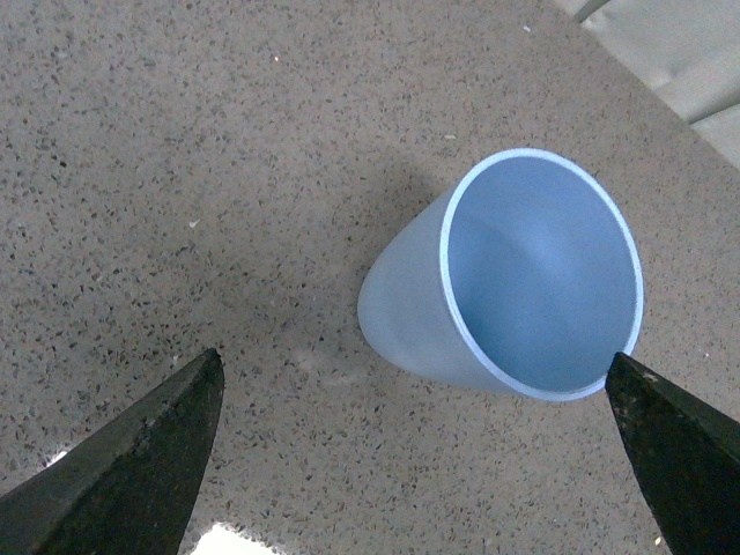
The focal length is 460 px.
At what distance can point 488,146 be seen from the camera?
11.03 inches

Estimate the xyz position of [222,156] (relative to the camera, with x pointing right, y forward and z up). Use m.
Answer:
(-0.069, 0.215, 0.060)

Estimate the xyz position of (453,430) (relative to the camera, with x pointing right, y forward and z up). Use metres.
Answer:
(0.043, 0.235, -0.075)

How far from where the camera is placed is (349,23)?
0.259 m

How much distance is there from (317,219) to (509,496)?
17.5 cm

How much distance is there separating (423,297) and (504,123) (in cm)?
19.7

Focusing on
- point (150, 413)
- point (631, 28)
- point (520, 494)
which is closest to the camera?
point (150, 413)

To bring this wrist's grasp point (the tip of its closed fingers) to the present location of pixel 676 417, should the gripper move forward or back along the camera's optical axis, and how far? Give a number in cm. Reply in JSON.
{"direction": "back", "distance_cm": 2.2}

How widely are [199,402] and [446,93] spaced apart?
0.246m

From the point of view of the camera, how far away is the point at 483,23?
0.301 m

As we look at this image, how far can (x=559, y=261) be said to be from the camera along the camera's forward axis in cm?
18.1

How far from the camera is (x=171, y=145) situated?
0.681 feet

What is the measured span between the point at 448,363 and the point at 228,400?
4.04 inches

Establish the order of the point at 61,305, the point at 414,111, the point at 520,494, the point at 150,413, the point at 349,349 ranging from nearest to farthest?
the point at 150,413 → the point at 61,305 → the point at 349,349 → the point at 520,494 → the point at 414,111

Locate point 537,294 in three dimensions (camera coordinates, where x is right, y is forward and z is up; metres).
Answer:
(0.070, 0.192, -0.004)

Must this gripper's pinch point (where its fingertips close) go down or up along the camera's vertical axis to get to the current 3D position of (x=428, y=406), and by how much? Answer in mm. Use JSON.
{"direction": "down", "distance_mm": 40}

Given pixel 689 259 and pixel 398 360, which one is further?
pixel 689 259

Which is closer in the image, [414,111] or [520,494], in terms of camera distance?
[520,494]

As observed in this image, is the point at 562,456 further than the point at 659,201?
No

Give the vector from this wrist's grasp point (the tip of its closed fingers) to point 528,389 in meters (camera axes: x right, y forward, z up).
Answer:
(0.035, 0.026, -0.008)

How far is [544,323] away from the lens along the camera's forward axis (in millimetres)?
184

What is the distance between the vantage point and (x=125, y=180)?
197 mm

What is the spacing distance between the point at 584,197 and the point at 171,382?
14.1 centimetres

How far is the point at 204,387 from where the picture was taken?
0.090 meters

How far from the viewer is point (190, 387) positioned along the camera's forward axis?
84mm

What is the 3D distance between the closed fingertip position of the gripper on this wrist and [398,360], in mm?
91

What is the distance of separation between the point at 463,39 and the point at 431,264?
0.222 metres
